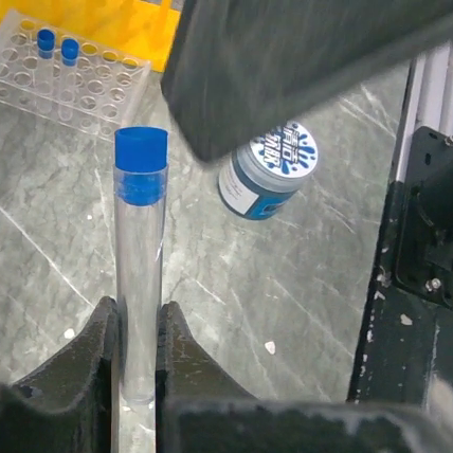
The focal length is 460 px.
Q1. Scanning the image column by column from right to left, which do you reach first, the small blue cap located at column 139, row 140 or the blue-lidded jar?
1: the small blue cap 2: the blue-lidded jar
A1. 2: the blue-lidded jar

Q2. Suppose a radar at the camera lens pinged once. Would the echo off the small blue cap located at column 139, row 140 arrive before the echo off the blue-lidded jar?
1: yes 2: no
A2. 1: yes

Q3. Suppose you list the objects from nearest to farthest relative to the camera. Is the small blue cap located at column 139, row 140 listed later than the blue-lidded jar?
1: no 2: yes
A3. 1: no

Q4. Is the small blue cap located at column 139, row 140 closer to the image's right edge than to its left edge?
1: no 2: yes
A4. 1: no

Q5. From the camera's own point of view, is the yellow tube rack located at column 130, row 25 toward its right or left?
1: right 2: left
A5. 2: left

